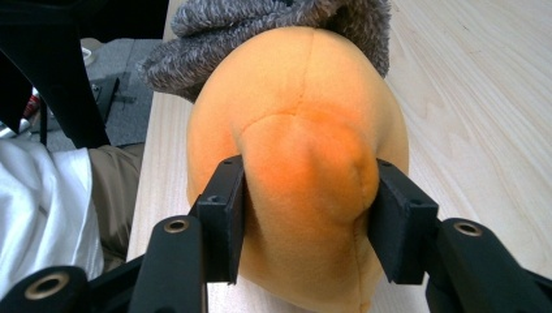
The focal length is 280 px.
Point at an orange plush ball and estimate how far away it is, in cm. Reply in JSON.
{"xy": [296, 108], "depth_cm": 8.4}
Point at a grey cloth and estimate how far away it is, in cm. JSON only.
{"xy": [214, 24], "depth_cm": 14.3}
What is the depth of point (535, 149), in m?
0.215
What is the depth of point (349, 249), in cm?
8.5
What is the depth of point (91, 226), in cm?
27.5
